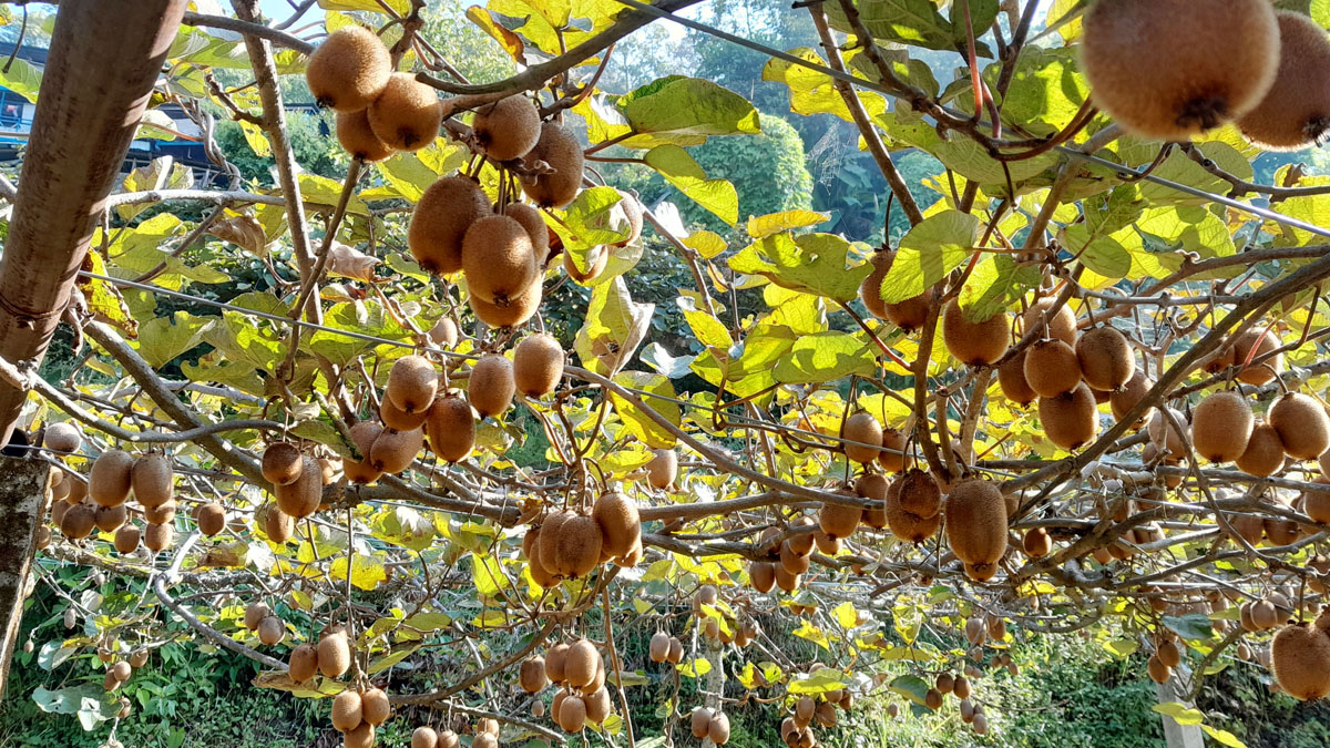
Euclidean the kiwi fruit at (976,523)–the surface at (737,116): 36 cm
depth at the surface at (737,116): 66 cm
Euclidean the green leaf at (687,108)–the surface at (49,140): 36 cm
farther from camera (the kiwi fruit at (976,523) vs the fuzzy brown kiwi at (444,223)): the kiwi fruit
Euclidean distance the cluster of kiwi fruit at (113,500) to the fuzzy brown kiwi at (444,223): 79 cm
